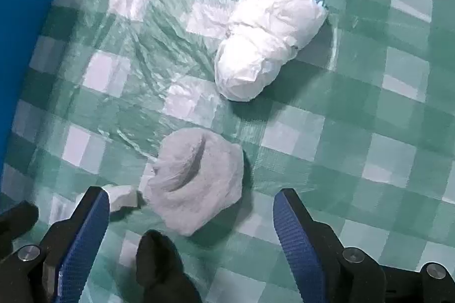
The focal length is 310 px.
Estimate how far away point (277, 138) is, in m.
0.189
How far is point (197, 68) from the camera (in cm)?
20.6
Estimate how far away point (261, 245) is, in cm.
18.6
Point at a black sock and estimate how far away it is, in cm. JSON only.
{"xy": [164, 297], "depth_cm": 16.6}
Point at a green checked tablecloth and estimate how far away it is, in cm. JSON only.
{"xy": [425, 113], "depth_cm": 16.3}
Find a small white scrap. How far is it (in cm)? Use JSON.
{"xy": [120, 194], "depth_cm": 19.8}
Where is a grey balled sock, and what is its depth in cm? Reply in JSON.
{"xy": [195, 180], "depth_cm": 16.1}
